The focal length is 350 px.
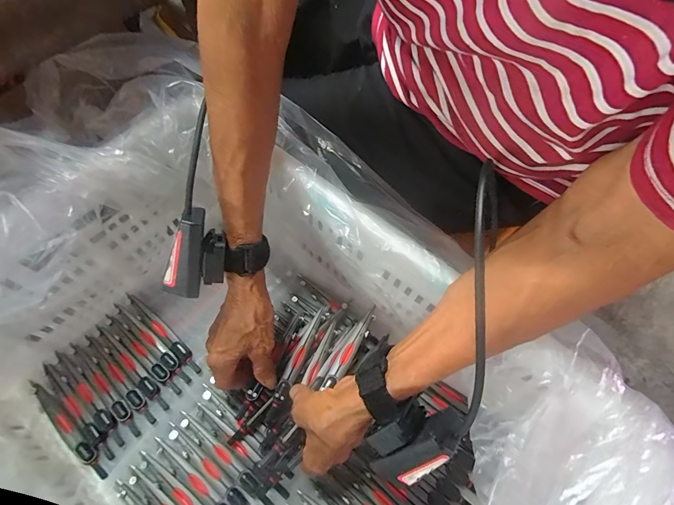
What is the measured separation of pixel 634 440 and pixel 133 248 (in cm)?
47.0

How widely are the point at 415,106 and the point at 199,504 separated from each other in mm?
408

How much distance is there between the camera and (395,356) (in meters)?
0.253

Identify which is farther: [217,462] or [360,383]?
[217,462]

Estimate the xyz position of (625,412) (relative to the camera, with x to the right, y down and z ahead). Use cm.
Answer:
(19.1, 10.6, 22.5)

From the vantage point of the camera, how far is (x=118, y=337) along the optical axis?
390mm

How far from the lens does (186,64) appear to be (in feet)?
1.074

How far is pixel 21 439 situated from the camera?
30.3 cm

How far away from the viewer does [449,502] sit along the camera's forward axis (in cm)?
32.3

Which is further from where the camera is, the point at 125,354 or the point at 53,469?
the point at 125,354

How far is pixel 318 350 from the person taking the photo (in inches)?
14.77

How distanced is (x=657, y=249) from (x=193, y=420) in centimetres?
40.2

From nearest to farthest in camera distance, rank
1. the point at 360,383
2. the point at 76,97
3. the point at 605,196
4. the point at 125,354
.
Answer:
the point at 605,196 → the point at 360,383 → the point at 76,97 → the point at 125,354

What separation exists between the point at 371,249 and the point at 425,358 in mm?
96

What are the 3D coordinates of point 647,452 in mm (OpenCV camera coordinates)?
(190, 123, 208)

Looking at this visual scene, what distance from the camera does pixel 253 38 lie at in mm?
236

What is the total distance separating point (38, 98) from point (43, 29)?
101mm

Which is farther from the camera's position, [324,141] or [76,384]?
[76,384]

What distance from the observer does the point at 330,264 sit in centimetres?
39.8

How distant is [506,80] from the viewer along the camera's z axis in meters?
0.207

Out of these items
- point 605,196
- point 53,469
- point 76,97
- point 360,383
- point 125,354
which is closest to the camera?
point 605,196

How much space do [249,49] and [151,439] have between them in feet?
1.204

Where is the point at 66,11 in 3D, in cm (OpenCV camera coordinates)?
(-19.5, -17.4, 25.5)
